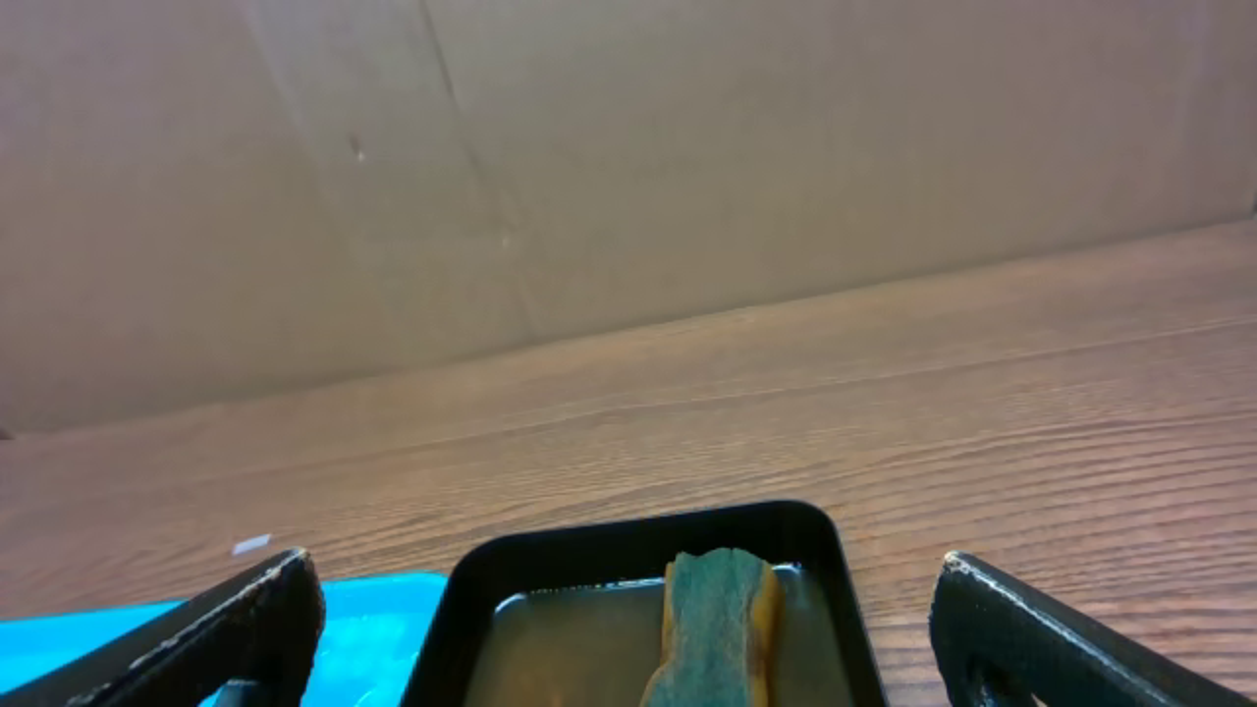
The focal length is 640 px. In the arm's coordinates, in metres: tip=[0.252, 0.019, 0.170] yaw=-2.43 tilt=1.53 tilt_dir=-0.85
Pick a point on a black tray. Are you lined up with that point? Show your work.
Black tray: pixel (629, 629)
Spot straight below the gripper: below the image
Error right in the image ≈ -0.040 m
Error up in the image ≈ 0.147 m
Image right, in the arm's axes = (cos(yaw), sin(yaw)) = (cos(-2.43), sin(-2.43)) = (-0.757, -0.653)
Image up, in the arm's axes = (-sin(yaw), cos(yaw)) = (0.653, -0.757)
Move = error right * image right + error up * image up = -0.040 * (-0.757, -0.653) + 0.147 * (0.653, -0.757) = (0.126, -0.085) m
Target = tip + move = (0.252, 0.019) + (0.126, -0.085) = (0.378, -0.066) m
Length of the move = sqrt(0.126^2 + (-0.085)^2) = 0.152 m
Lined up (within 0.02 m)? 0.152 >= 0.02, so no
